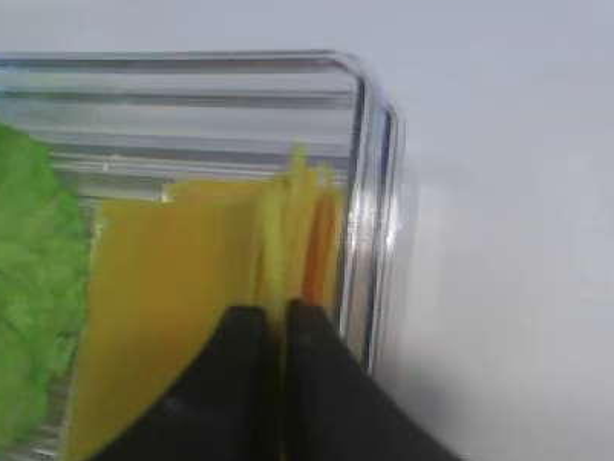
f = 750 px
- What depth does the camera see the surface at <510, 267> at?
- 199 mm
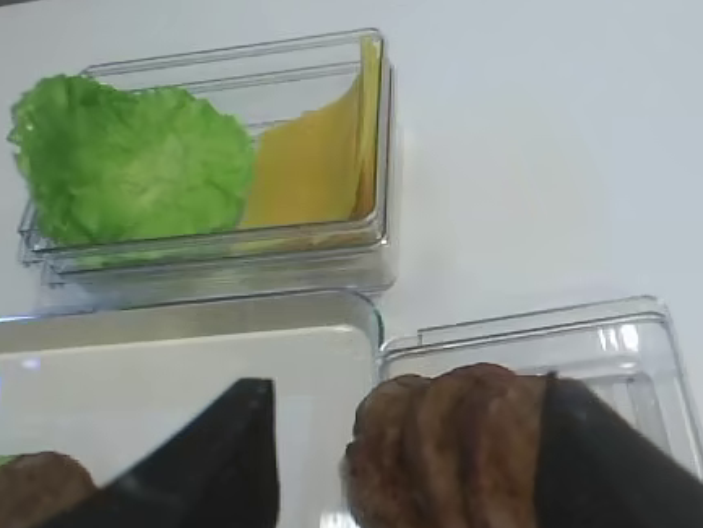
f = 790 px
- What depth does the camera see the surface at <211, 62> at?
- 574 mm
